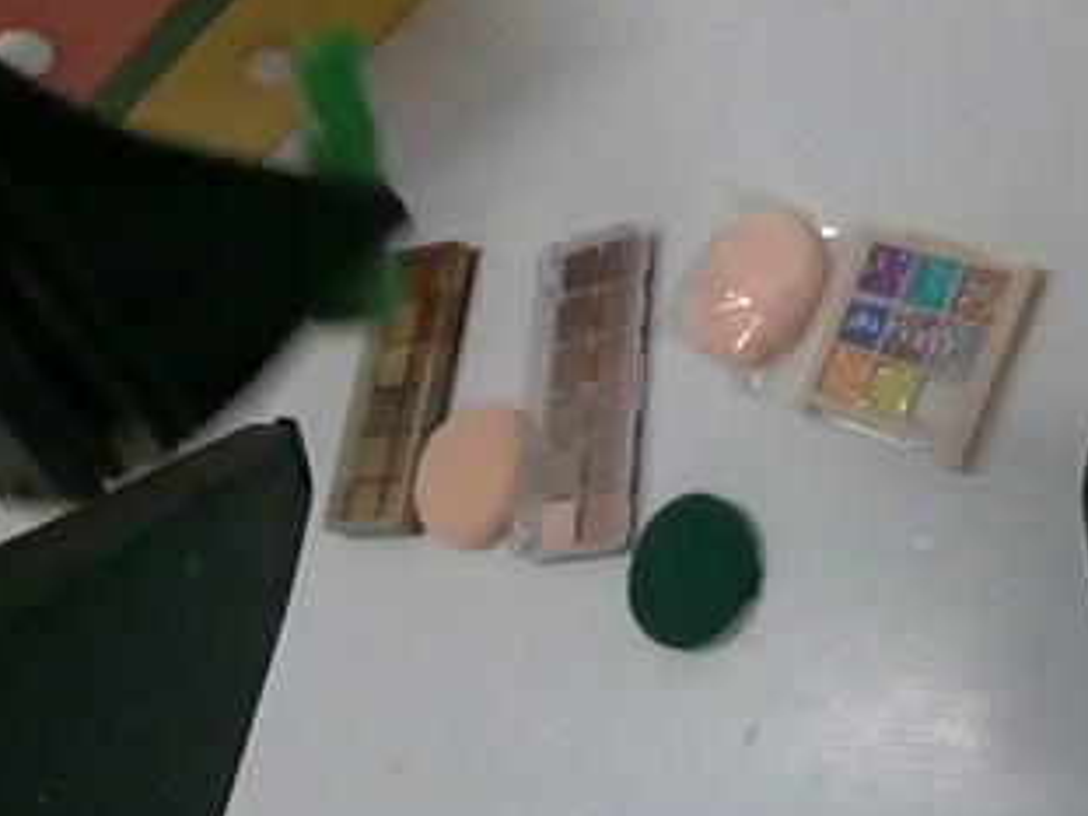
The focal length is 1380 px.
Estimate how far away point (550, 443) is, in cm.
52.6
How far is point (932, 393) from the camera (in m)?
0.437
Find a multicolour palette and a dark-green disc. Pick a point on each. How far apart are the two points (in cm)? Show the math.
Multicolour palette: at (925, 313), depth ~ 44.9 cm
Dark-green disc: at (697, 569), depth ~ 46.1 cm
Offset in the image plane ~ 11.4 cm
Depth offset = 46.1 - 44.9 = 1.2 cm
Total distance = sqrt(offset in the image plane**2 + depth offset**2) = sqrt(11.4**2 + 1.2**2) = 11.5 cm
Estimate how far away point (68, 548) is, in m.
0.108
